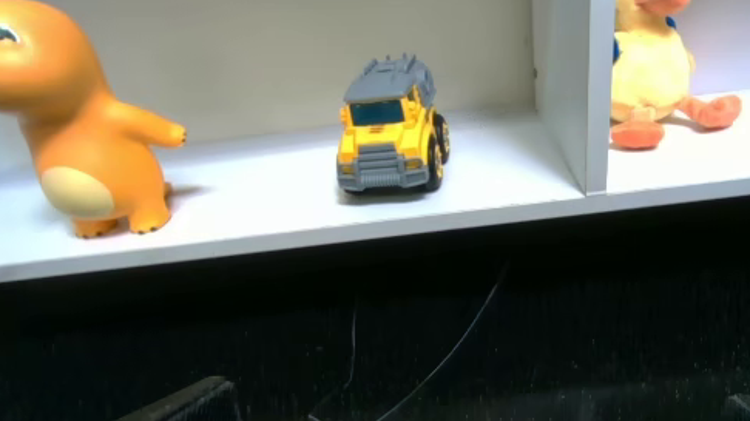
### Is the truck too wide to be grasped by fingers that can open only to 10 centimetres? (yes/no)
no

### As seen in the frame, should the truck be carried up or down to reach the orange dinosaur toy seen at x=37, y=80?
up

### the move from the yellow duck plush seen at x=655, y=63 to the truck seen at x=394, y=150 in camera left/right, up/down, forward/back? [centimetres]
left by 17.0 centimetres / down by 6.5 centimetres / back by 3.0 centimetres

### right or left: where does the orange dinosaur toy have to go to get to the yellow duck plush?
right

